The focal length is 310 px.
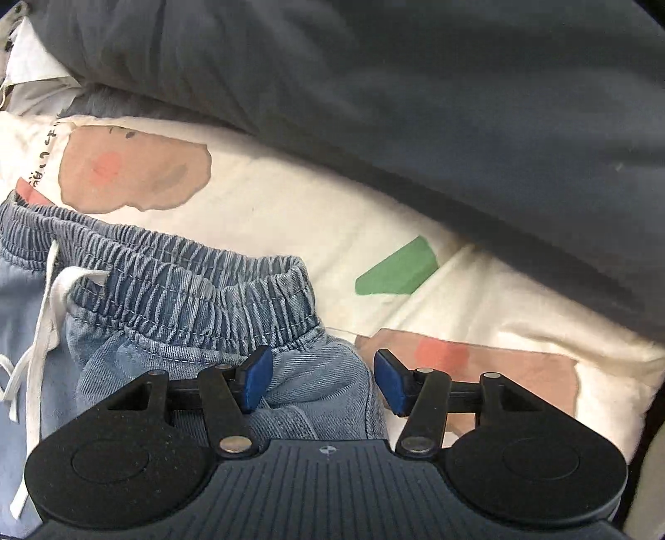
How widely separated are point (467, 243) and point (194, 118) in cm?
25.1

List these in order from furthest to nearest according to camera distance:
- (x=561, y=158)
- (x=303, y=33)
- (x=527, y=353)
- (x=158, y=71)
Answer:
(x=158, y=71) → (x=527, y=353) → (x=303, y=33) → (x=561, y=158)

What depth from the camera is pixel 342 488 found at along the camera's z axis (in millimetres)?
47

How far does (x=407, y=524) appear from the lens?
0.126 ft

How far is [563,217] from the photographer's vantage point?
11.1 centimetres

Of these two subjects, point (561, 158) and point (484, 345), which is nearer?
point (561, 158)

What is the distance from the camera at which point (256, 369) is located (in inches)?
3.84

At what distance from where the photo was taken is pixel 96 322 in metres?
0.125

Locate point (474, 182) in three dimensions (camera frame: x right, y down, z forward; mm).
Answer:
(70, -49, 134)

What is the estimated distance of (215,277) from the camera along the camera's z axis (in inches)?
5.84

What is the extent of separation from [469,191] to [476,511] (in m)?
0.139

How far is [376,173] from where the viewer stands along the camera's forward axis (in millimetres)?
179

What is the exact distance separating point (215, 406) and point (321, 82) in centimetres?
15.4

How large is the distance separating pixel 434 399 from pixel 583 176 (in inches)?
4.39

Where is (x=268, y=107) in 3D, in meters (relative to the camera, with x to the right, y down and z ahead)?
(-0.040, -0.114, 0.176)

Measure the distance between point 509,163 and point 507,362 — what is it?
0.109m

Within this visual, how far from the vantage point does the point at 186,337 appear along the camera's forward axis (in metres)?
0.137

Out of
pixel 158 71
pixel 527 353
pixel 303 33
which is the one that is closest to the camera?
pixel 303 33

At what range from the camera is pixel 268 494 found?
1.77 inches

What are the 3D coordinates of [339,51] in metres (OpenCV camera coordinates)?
(0.005, -0.114, 0.121)

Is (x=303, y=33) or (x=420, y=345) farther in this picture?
(x=420, y=345)

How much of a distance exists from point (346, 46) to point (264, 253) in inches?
5.20
